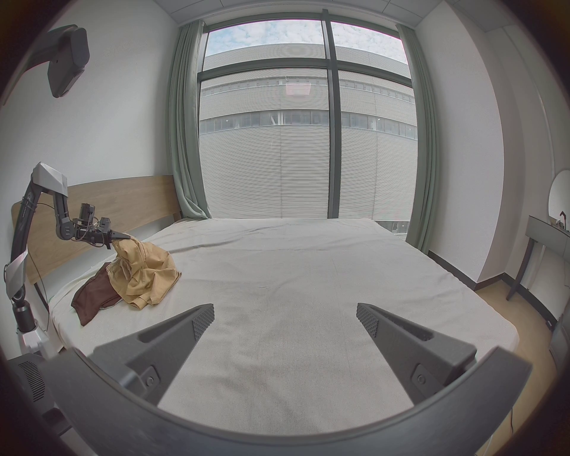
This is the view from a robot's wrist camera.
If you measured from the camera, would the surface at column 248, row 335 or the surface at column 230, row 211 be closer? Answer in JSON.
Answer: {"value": "surface at column 248, row 335"}
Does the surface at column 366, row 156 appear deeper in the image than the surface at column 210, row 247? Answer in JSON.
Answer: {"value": true}
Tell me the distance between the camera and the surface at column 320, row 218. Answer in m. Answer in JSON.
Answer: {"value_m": 1.43}
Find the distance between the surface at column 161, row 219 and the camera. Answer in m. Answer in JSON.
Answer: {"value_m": 1.28}
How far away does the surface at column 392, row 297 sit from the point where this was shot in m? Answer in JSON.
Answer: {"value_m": 0.42}
